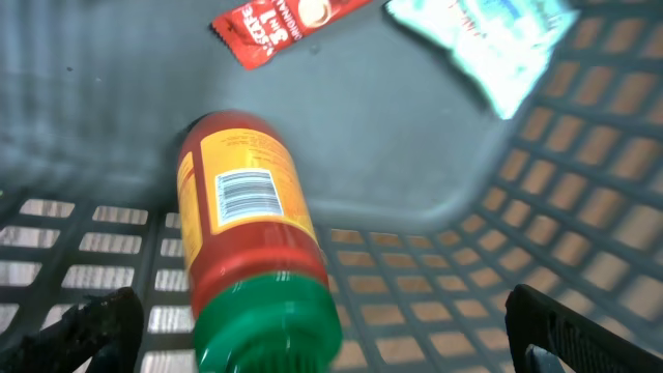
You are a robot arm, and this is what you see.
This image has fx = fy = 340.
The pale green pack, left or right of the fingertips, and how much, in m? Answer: right 0.108
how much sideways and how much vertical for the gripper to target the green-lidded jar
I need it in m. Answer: left 0.017 / down 0.005
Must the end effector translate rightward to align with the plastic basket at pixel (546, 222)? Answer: Yes
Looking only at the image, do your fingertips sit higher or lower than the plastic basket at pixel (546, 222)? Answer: Lower
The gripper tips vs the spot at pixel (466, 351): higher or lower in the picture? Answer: Higher
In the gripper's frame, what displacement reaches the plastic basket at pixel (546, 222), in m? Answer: right 0.154 / down 0.056 / forward 0.134
